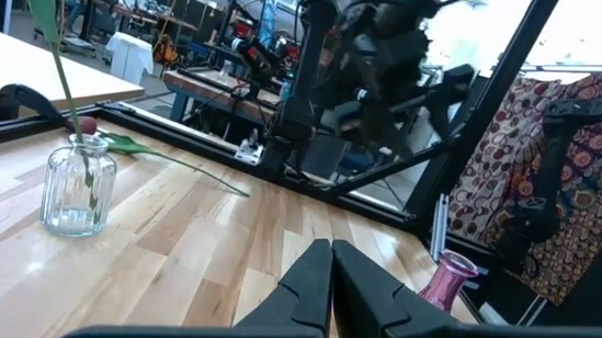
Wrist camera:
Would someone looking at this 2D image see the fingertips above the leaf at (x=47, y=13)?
no

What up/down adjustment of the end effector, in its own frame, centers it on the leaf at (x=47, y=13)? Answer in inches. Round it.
4 up

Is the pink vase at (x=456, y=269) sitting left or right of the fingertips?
right

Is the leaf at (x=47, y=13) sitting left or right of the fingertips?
left

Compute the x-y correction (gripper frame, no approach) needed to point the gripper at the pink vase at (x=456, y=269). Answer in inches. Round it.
4 right; 3 down

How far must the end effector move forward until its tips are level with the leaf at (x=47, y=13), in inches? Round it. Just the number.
9

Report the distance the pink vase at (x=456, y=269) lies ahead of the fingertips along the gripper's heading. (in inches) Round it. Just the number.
5

